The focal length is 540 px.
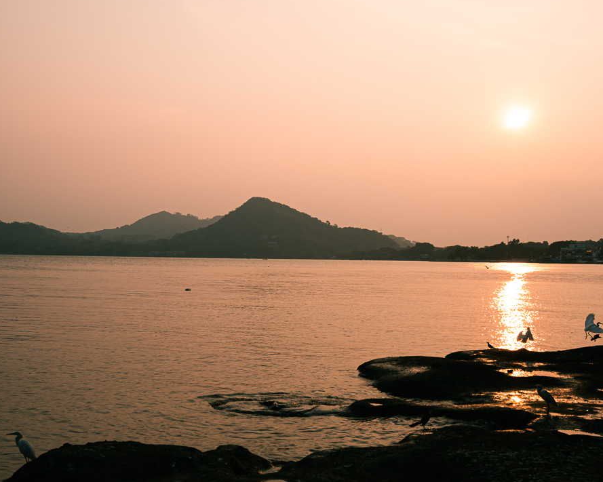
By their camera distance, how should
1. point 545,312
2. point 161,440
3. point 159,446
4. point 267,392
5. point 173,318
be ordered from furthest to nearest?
point 545,312
point 173,318
point 267,392
point 161,440
point 159,446

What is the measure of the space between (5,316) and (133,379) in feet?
106

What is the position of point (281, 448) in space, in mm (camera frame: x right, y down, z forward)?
(-578, 6246, 16384)

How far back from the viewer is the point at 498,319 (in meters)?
57.0

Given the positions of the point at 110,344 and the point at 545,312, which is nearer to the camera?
the point at 110,344

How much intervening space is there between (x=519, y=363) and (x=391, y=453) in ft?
60.3

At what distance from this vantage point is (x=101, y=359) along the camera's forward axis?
31.9 metres

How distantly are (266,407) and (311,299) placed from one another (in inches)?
2275

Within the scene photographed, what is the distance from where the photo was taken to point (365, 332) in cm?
4515

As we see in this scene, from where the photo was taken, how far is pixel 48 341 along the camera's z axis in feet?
125

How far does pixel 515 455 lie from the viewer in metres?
13.1

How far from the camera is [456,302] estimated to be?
77200 millimetres

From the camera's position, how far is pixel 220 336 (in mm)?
42582

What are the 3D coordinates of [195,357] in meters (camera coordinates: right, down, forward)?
(-6.33, 7.03, 33.01)

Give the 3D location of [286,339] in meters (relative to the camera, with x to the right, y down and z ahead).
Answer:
(-1.09, 7.44, 40.83)

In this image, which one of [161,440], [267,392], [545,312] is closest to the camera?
[161,440]

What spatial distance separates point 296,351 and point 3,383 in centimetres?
1668

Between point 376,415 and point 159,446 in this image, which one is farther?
point 376,415

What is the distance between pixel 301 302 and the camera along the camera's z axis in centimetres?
7566

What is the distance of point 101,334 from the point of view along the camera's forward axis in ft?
138

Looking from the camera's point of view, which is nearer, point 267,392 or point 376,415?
point 376,415

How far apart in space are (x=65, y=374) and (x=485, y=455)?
21690 mm

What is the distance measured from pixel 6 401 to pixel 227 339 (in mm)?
19779
